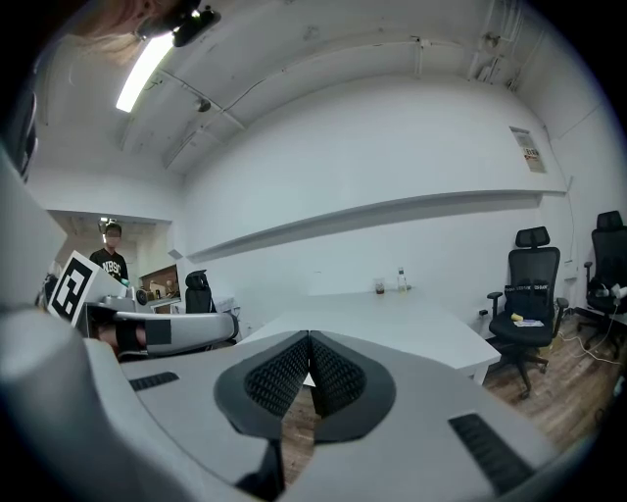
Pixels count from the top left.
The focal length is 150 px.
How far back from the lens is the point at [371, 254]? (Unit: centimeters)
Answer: 124 cm
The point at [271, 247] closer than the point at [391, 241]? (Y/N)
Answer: N
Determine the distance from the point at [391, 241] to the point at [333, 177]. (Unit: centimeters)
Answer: 74 cm
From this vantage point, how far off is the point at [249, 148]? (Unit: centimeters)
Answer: 153 cm
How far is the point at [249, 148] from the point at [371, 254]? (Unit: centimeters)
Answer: 188 cm
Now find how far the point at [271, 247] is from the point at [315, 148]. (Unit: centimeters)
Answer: 111 cm
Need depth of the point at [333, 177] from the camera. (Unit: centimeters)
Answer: 120 cm
